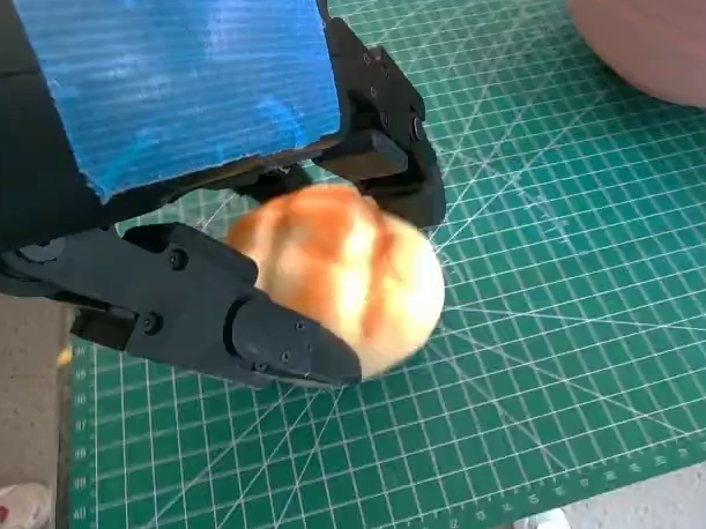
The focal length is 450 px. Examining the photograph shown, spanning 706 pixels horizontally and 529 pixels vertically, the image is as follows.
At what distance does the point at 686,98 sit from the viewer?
212mm

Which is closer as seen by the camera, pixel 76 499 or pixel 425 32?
pixel 76 499

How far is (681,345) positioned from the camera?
178mm

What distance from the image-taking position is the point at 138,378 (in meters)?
0.173

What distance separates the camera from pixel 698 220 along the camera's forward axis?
205mm

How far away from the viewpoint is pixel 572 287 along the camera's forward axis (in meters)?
0.191

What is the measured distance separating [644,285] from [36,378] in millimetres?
249

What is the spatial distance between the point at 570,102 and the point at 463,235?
10.2cm

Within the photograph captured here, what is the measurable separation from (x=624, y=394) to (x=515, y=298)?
53 mm

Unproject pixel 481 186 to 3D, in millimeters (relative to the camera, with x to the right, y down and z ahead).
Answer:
(60, -36, 212)

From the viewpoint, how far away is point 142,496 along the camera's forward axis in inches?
6.14

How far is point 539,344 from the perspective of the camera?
0.179 metres

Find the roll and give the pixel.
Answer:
(342,276)

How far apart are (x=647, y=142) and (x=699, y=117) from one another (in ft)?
0.121

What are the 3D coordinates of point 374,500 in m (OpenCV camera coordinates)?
(0.008, 0.082, 0.156)

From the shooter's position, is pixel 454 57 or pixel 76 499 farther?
pixel 454 57

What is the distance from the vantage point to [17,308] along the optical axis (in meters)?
0.184

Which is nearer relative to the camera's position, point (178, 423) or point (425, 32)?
point (178, 423)
